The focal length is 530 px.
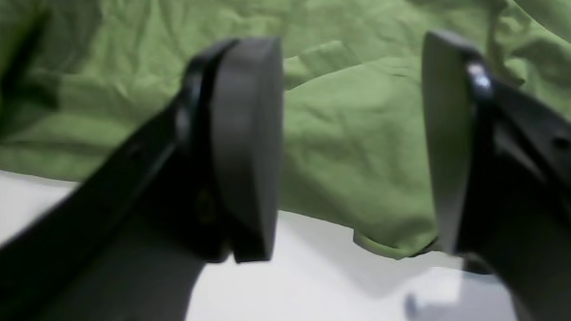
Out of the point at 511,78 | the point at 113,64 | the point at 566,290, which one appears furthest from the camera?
the point at 113,64

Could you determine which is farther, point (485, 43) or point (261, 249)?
point (485, 43)

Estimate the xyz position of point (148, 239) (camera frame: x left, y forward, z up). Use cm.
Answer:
(1.9, 8.0, -1.1)

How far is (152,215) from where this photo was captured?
0.080 m

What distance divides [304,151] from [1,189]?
0.268 m

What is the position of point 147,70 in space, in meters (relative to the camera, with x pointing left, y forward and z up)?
(0.106, 0.422, 0.072)

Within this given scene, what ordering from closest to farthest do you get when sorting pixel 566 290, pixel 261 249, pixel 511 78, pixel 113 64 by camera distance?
pixel 566 290
pixel 261 249
pixel 511 78
pixel 113 64

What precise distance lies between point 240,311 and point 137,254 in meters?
0.272

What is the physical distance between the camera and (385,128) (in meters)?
0.292

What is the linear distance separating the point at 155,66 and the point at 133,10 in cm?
6.4

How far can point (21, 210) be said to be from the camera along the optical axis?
0.433m

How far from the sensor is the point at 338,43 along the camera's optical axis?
1.143 ft

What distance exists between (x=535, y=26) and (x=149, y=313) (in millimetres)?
284

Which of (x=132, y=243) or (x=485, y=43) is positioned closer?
(x=132, y=243)

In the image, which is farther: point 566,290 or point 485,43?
point 485,43

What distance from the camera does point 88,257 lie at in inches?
2.62

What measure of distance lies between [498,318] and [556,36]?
0.523 feet

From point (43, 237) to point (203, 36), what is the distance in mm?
362

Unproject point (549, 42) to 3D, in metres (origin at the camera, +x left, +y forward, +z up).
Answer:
(-0.150, 0.281, 0.067)

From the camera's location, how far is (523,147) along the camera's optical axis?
0.078m

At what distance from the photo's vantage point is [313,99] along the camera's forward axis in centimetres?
31.8

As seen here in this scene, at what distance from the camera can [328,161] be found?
0.305m

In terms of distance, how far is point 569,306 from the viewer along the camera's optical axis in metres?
0.070
